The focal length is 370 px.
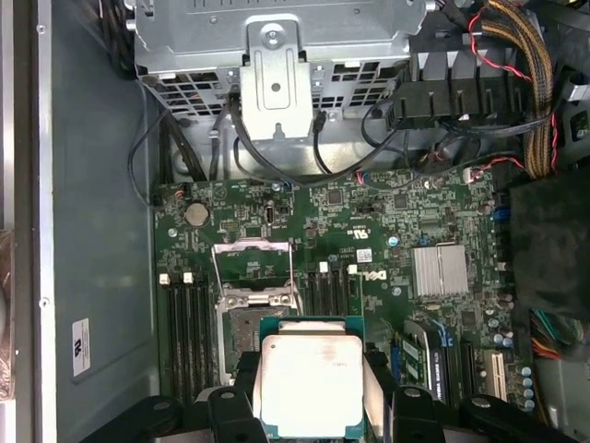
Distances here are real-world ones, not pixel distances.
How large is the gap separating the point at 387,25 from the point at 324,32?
43 mm

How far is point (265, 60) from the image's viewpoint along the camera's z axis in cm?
25.1

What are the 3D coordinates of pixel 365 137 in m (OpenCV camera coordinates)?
(0.063, -0.076, 0.319)

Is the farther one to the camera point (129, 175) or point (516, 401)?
point (516, 401)

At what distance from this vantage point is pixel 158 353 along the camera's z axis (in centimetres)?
32.0

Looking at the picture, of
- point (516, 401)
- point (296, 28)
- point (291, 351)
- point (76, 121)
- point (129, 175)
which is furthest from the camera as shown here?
point (516, 401)

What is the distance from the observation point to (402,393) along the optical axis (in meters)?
0.112

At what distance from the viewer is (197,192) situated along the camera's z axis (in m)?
0.328

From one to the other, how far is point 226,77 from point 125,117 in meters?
0.089

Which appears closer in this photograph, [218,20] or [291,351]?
[291,351]

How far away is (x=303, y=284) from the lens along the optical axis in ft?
1.051

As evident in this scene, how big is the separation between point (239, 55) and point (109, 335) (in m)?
0.210

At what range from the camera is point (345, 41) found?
0.828ft

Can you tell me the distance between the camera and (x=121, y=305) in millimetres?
264

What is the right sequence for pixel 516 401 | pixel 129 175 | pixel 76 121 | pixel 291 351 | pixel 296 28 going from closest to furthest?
pixel 291 351
pixel 76 121
pixel 296 28
pixel 129 175
pixel 516 401

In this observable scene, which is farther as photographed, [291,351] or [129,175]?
[129,175]

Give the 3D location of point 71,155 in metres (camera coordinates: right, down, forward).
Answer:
(-0.129, -0.041, 0.211)

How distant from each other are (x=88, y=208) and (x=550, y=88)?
308 millimetres

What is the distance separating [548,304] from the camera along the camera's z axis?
25.8 cm

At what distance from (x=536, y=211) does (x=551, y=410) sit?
0.176 m

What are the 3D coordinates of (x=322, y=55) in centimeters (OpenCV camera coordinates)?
(2.1, -11.8, 25.4)

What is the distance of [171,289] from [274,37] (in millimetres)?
217

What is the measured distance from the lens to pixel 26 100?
0.593 ft
